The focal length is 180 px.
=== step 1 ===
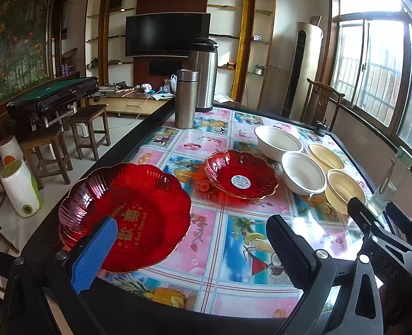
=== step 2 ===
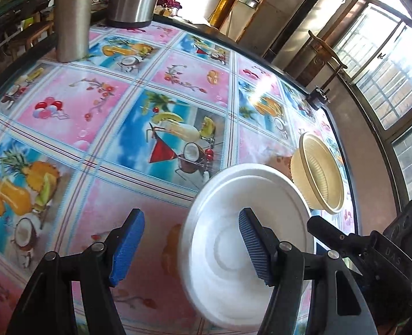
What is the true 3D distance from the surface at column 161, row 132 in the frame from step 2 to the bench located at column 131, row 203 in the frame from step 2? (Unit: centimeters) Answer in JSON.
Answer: {"result_cm": 9.0}
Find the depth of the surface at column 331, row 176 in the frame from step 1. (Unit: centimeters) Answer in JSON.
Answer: {"result_cm": 39.6}
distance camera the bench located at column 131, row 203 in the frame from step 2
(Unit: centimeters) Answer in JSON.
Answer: {"result_cm": 15.5}
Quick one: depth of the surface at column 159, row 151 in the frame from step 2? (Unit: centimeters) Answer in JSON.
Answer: {"result_cm": 19.0}
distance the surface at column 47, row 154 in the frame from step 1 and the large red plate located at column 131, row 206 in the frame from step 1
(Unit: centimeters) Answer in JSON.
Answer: {"result_cm": 181.0}
